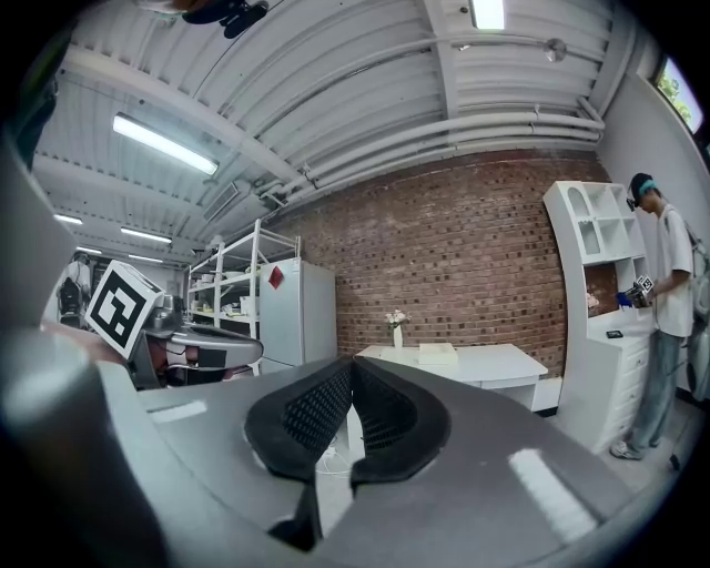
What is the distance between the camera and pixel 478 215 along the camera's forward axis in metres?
1.206

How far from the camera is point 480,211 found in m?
1.199

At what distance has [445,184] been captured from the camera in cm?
135.4

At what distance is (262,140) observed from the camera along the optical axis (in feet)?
4.545

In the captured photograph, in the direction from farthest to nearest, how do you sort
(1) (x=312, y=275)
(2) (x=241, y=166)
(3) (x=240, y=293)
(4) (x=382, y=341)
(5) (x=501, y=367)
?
(3) (x=240, y=293)
(2) (x=241, y=166)
(4) (x=382, y=341)
(1) (x=312, y=275)
(5) (x=501, y=367)

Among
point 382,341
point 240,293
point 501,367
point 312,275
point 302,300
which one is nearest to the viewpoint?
point 501,367

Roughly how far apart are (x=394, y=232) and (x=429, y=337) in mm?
1004

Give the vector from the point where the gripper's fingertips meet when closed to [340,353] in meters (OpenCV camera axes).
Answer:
(-0.152, 0.714, 1.539)

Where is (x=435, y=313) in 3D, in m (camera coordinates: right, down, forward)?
(0.668, 0.283, 1.303)

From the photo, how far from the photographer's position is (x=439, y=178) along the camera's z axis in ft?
4.536

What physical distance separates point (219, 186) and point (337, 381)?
10.075ft

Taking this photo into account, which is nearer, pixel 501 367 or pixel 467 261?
pixel 501 367

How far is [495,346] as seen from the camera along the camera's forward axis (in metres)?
1.015

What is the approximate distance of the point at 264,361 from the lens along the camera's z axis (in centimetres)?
129.4

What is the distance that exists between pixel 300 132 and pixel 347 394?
2154mm

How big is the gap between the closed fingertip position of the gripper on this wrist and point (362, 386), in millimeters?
22

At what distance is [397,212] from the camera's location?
1.542 m

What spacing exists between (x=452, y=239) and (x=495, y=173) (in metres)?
0.830

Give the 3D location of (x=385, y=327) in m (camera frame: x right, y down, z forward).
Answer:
(0.275, 0.441, 1.478)

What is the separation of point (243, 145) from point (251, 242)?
1.034 m

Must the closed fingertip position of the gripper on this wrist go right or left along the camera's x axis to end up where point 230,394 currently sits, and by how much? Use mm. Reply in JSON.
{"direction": "left", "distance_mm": 42}

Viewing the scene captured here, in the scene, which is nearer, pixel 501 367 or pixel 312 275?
pixel 501 367

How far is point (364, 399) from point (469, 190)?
5.889 feet

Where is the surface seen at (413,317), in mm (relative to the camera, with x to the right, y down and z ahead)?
(499, 331, 1379)

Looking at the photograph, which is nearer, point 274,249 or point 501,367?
point 501,367

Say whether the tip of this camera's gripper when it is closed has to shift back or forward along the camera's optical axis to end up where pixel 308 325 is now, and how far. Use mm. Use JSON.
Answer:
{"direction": "forward", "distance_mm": 1149}

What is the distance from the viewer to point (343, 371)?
0.317 feet
